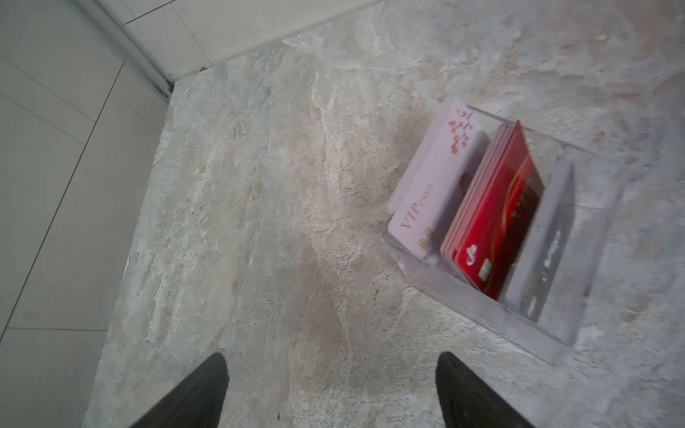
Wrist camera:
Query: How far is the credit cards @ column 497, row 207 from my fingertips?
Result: The separation between the fingertips and the credit cards @ column 497, row 207 measures 12.2 cm.
